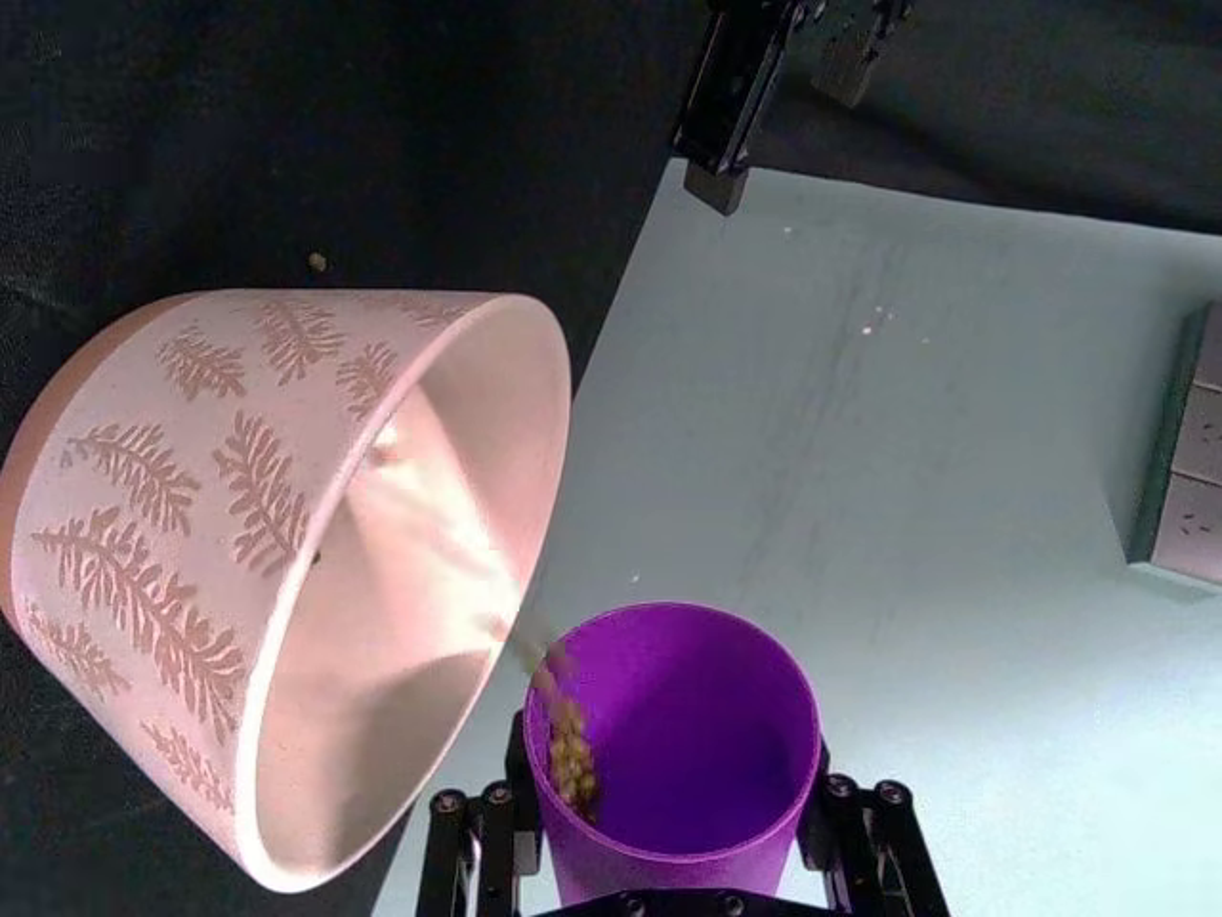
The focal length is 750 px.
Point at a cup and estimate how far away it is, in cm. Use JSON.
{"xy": [669, 774], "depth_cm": 16.8}
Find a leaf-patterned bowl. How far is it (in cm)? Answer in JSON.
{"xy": [212, 516], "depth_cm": 11.8}
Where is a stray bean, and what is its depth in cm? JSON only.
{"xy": [317, 262], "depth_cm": 21.1}
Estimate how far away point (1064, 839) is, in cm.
66.1
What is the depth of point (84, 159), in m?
0.141
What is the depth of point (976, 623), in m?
0.708
